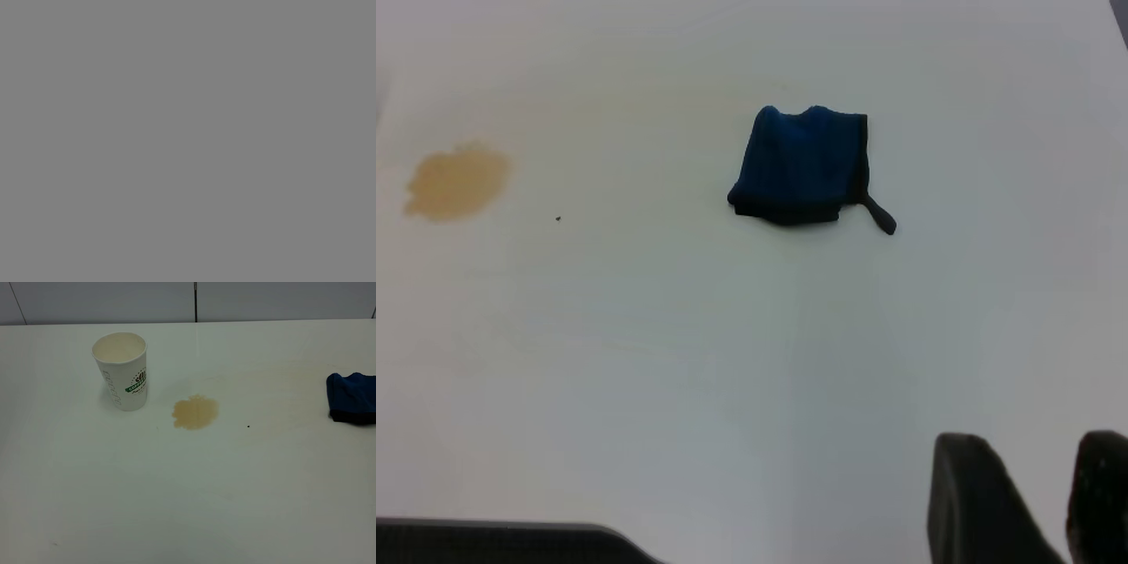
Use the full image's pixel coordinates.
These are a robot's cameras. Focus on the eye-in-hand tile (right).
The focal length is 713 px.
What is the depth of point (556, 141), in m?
0.634
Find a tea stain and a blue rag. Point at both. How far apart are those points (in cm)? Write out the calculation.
Tea stain: pixel (456, 181), depth ≈ 60.9 cm
Blue rag: pixel (800, 180), depth ≈ 59.0 cm
Difference across the image ≈ 29.0 cm
Depth difference = 60.9 − 59.0 = 1.9 cm
Straight-line distance = √(difference across the image² + depth difference²) = √(29.0² + 1.9²) = 29.1 cm
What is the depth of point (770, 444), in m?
0.484
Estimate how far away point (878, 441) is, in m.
0.485
